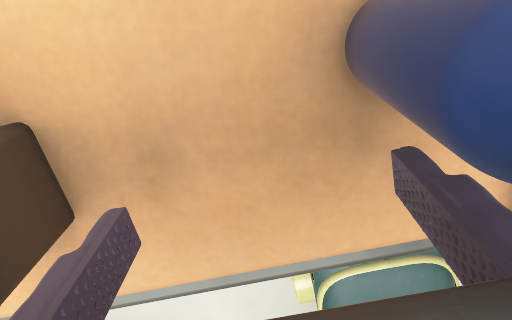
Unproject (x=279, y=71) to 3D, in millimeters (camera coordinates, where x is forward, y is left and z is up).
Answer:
(166, -11, 41)

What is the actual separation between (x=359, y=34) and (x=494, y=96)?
0.083 meters

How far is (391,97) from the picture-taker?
0.110 m

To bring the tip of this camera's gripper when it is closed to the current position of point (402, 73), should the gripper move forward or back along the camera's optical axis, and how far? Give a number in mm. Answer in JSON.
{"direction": "back", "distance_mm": 57}

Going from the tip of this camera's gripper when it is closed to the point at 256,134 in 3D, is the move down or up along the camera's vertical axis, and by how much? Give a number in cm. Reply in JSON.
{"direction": "up", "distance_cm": 2.9}

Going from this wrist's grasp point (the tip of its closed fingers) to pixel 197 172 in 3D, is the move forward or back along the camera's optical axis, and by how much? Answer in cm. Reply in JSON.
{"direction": "forward", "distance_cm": 3.4}

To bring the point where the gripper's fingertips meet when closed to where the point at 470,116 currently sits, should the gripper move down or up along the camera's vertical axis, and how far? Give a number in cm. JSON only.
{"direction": "up", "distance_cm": 2.5}

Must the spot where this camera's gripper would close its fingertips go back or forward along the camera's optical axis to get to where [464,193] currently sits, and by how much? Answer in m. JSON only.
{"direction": "back", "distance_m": 0.048}

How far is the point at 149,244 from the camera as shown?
20.4 cm

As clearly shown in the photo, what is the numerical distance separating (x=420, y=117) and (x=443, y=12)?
0.97 inches

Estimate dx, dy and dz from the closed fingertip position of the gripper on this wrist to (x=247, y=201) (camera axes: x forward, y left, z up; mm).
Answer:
(41, 6, -6)

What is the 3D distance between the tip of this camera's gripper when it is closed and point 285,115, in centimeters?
4.6

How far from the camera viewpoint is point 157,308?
127.7cm

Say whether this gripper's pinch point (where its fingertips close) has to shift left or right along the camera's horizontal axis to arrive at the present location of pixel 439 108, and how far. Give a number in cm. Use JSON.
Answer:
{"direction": "right", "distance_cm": 3.8}

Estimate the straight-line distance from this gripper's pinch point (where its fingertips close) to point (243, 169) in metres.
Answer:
0.036

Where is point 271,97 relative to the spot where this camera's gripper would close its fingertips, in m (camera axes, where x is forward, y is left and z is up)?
(0.019, -0.006, 0.046)

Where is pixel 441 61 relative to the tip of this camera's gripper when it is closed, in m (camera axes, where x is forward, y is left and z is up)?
(-0.077, -0.037, 0.037)

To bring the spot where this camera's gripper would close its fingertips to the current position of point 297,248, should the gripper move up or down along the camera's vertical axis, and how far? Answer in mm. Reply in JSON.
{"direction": "down", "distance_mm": 34}

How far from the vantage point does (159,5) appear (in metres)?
0.155
